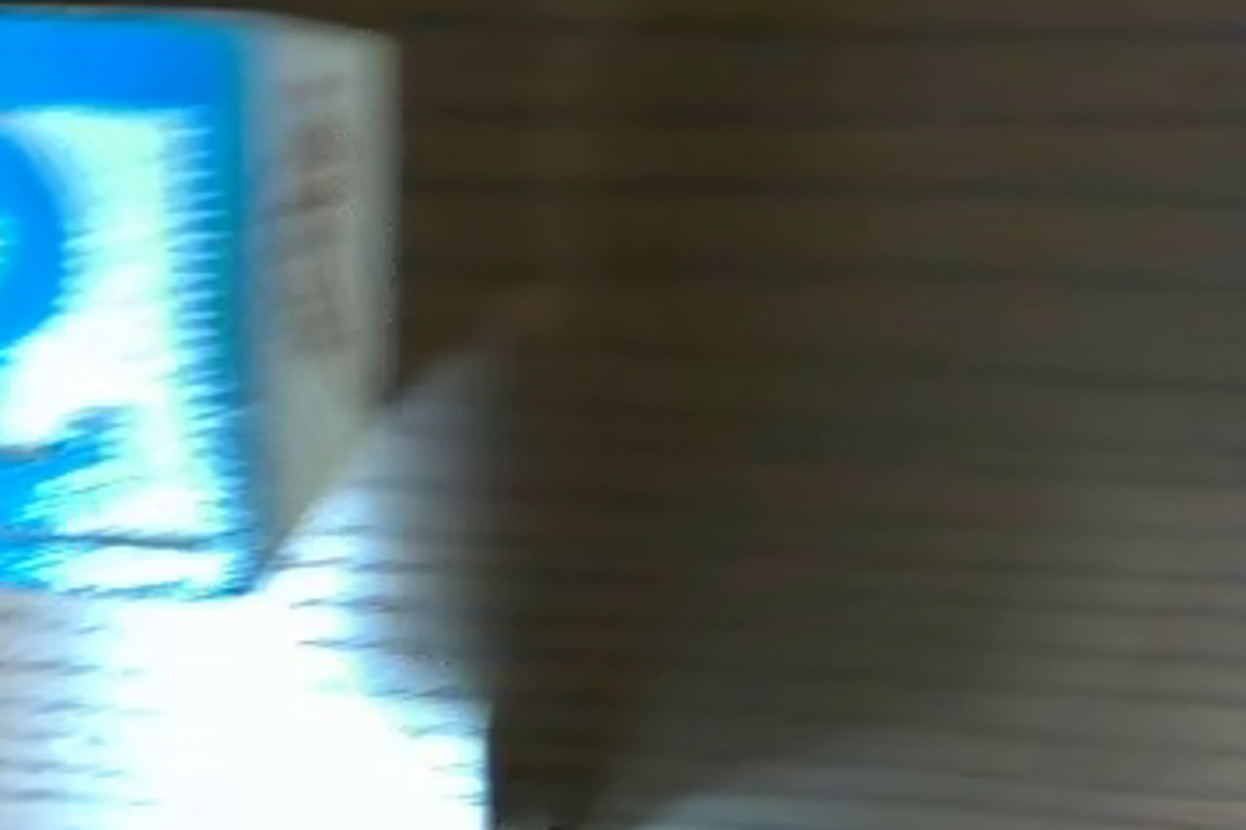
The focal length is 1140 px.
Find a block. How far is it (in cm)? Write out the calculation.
Pixel: (43, 208)
Endpoints: (26, 584), (34, 10)
Apparent size = √((34 − 26)² + (584 − 10)²) = 574 px
Physical size ≈ 2.9 cm
Distance = focal length × physical size / apparent size = 1140 × 2.9 / 574 = 5.8 cm
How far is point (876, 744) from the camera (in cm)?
9.4
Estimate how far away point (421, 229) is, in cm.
8.3
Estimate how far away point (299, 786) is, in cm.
10.1
